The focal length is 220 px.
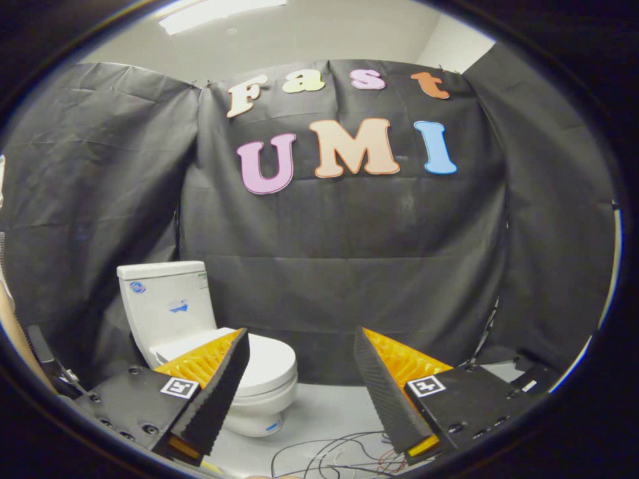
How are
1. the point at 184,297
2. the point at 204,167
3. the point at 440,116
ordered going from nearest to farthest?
the point at 184,297 → the point at 440,116 → the point at 204,167

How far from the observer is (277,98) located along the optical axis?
86.4 centimetres

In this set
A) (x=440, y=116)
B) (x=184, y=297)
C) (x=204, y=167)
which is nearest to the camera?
(x=184, y=297)

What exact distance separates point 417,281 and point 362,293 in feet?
0.766

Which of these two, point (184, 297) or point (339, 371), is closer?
point (184, 297)

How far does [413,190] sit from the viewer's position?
0.794m

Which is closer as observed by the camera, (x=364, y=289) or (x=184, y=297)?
(x=184, y=297)

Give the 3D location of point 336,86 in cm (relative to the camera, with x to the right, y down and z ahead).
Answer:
(9.9, -87.2, 81.7)

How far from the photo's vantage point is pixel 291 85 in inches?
32.78

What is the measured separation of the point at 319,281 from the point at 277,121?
0.855m

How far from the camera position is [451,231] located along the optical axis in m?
0.784

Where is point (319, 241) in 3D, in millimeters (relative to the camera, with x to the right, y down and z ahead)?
(2, 7, 879)

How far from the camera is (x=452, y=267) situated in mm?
787

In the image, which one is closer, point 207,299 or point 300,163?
point 207,299

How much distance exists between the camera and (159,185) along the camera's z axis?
2.522ft

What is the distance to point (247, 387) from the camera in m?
0.344

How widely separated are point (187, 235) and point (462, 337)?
1.414 meters

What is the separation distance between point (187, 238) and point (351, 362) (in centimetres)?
101.9

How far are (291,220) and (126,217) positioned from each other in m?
0.724

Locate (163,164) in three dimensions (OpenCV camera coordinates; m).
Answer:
(-0.726, -0.419, 0.778)

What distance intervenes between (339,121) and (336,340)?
109.6 cm

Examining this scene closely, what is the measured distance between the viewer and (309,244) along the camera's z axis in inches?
34.93

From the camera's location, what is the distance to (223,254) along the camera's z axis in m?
0.944
